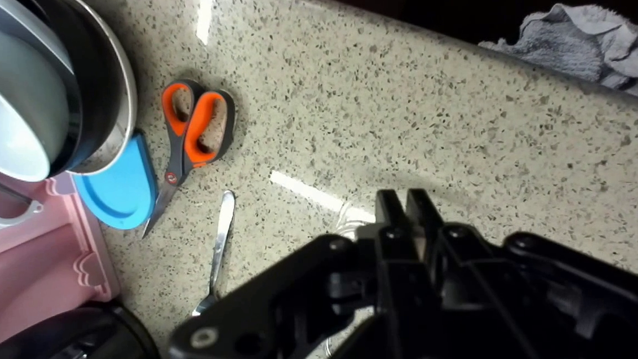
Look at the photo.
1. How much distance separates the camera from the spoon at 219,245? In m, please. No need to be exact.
About 0.40 meters from the camera.
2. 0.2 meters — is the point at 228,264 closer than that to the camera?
No.
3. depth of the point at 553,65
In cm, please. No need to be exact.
The camera is 31 centimeters from the point at 553,65.
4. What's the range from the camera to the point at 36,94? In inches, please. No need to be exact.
12 inches.
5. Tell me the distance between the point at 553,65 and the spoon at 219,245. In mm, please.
Straight line: 335 millimeters.
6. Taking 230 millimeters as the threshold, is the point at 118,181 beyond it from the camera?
Yes.
